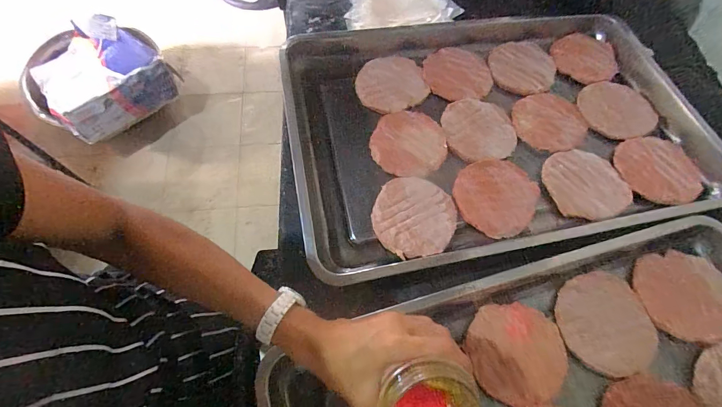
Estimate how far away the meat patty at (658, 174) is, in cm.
52.0
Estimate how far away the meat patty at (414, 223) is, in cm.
48.1
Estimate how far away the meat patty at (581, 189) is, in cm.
50.9
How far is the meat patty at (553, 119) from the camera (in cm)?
56.3
